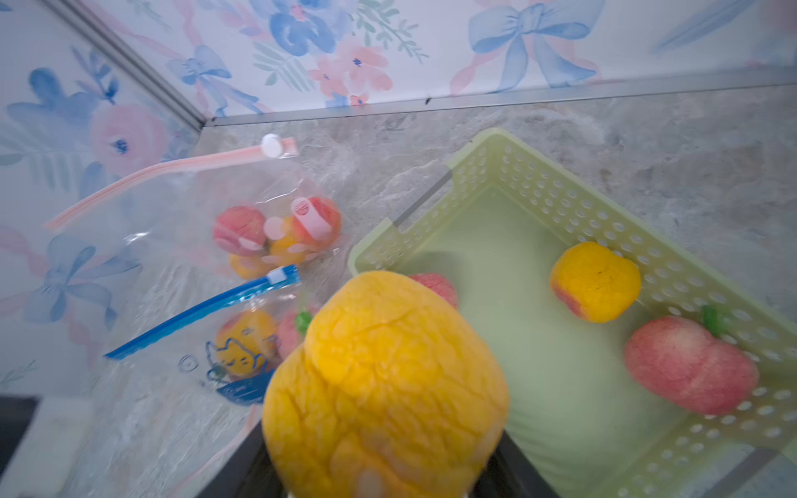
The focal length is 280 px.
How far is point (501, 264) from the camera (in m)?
0.33
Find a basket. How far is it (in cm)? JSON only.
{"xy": [560, 189], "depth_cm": 26.6}
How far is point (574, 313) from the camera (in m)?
0.27
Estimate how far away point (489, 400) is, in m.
0.07
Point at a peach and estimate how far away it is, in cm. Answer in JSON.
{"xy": [384, 388], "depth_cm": 6.2}
